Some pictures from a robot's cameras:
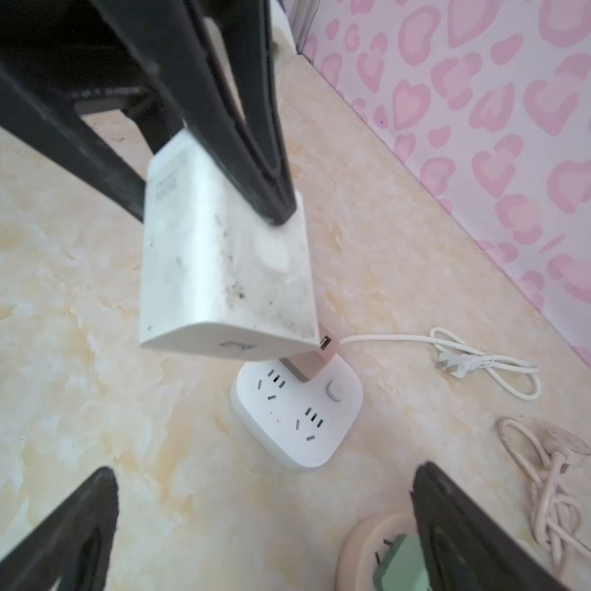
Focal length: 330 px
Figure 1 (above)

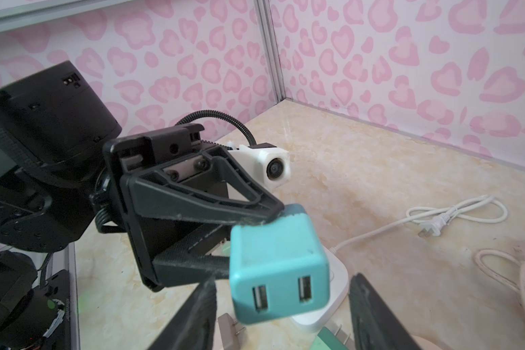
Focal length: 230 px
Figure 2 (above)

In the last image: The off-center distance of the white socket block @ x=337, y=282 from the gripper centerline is 7.7cm to the right.
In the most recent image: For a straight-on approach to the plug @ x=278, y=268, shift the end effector 0.1cm to the left and 1.0cm up.
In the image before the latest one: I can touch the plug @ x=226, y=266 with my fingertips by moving 0.9cm to the left, 5.6cm up and 1.7cm forward.
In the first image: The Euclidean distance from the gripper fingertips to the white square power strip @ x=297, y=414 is 17.8cm.
